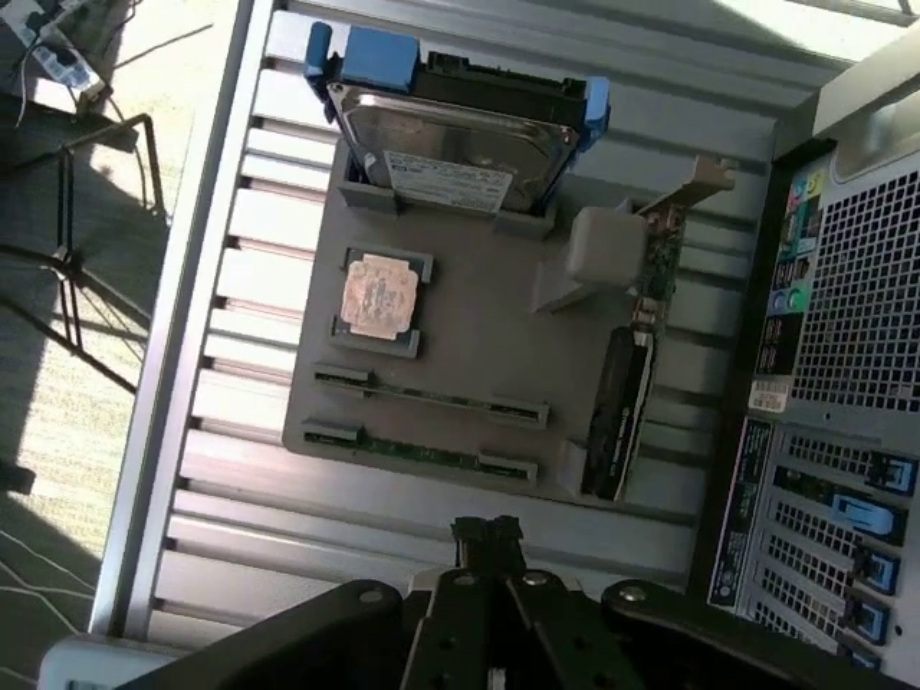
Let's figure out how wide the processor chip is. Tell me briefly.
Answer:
4.3 cm wide.
